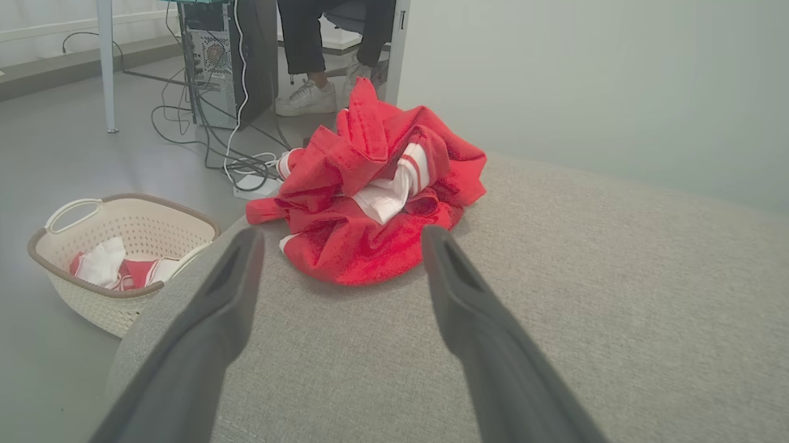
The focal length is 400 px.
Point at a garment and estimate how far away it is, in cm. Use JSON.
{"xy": [379, 164], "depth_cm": 27.7}
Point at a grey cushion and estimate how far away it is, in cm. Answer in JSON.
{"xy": [686, 298], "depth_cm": 30.7}
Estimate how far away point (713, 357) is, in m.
0.262
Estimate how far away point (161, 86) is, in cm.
209.7
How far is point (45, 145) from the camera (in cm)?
144.3
